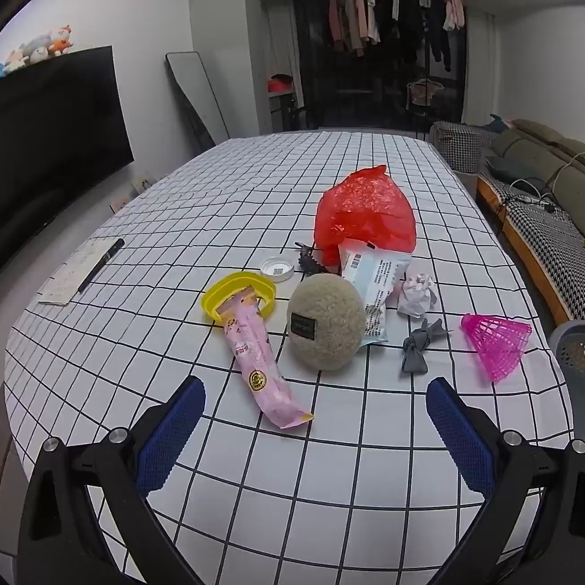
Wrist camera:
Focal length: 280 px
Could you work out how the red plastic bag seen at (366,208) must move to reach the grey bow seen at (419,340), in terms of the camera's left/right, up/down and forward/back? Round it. 2 inches right; 5 inches down; 1 inch back
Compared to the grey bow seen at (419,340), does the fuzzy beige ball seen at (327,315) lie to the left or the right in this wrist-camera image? Left
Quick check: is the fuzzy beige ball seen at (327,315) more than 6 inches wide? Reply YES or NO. NO
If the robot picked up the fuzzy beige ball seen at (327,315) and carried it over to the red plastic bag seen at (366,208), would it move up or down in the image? Up
